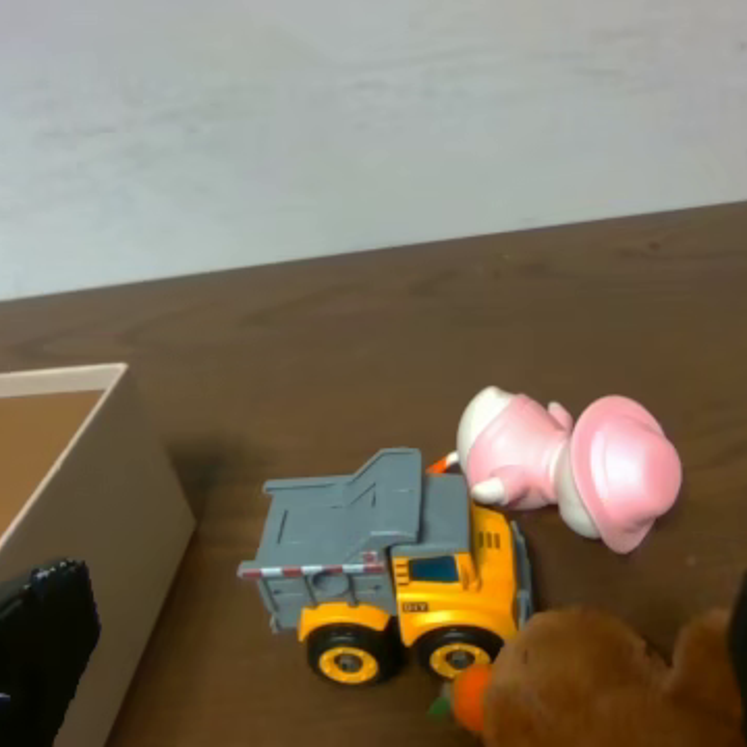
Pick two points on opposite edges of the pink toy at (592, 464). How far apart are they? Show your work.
Physical span: about 10.1 cm
Endpoints: (461, 417), (674, 494)
Apparent span = sqrt((674 - 461)^2 + (494 - 417)^2) = 226 px
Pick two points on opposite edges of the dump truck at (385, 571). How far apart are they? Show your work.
Physical span: about 10.0 cm
Endpoints: (265, 605), (521, 535)
Apparent span = sqrt((521 - 265)^2 + (605 - 535)^2) = 265 px
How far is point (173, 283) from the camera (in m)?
0.617
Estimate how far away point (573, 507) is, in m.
0.284
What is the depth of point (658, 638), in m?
0.259
